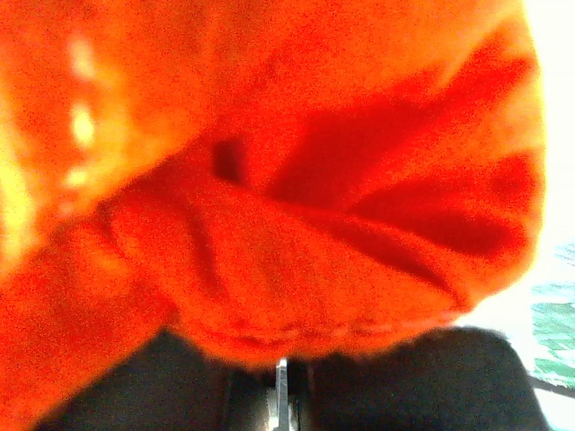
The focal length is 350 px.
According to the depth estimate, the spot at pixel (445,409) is 3 centimetres from the camera.
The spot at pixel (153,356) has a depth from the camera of 3 centimetres.
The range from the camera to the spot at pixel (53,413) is 3 centimetres.
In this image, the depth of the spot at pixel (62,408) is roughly 3 centimetres.
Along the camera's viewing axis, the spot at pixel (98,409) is 3 centimetres out.
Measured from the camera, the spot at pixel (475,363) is 3 centimetres away.
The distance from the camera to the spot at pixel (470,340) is 3 centimetres.
